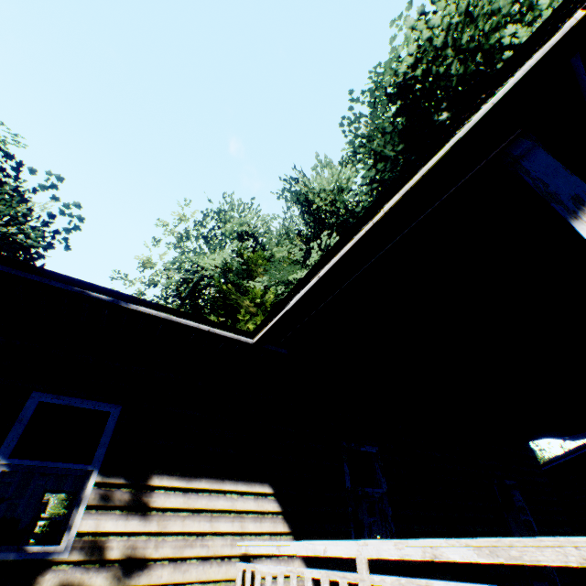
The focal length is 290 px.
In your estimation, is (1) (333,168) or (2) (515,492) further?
(1) (333,168)

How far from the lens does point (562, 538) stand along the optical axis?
1.44m

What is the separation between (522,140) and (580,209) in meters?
0.82

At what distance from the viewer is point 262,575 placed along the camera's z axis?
3.92 m

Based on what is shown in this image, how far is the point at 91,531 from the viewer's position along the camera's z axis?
3312 millimetres

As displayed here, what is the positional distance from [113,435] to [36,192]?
38.7m

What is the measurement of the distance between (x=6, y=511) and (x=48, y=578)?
1019 centimetres

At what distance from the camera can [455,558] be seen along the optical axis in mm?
1802

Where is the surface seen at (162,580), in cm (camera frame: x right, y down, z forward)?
(-151, 334, 340)

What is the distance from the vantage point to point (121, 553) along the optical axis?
132 inches

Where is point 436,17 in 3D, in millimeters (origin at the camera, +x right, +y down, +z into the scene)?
(3754, -7208, 7676)

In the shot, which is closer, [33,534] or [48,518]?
[48,518]

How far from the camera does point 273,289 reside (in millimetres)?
17078

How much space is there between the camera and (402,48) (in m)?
9.23

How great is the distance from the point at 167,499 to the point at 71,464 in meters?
1.24

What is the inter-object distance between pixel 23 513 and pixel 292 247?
16964 mm

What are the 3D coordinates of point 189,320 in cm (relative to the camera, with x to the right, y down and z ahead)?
(-144, 37, 406)

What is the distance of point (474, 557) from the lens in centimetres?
172

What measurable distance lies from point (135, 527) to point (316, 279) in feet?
12.1

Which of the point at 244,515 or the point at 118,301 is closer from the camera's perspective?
the point at 118,301

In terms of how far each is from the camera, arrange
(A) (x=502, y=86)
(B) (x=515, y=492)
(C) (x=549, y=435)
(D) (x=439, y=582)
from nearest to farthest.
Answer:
(D) (x=439, y=582) → (A) (x=502, y=86) → (B) (x=515, y=492) → (C) (x=549, y=435)

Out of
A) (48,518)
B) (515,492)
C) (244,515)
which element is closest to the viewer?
(244,515)

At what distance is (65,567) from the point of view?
3.07m
